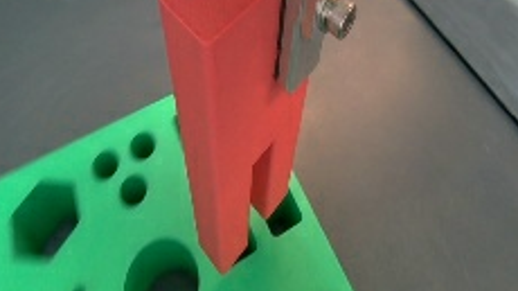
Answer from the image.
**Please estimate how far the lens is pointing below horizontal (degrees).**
58°

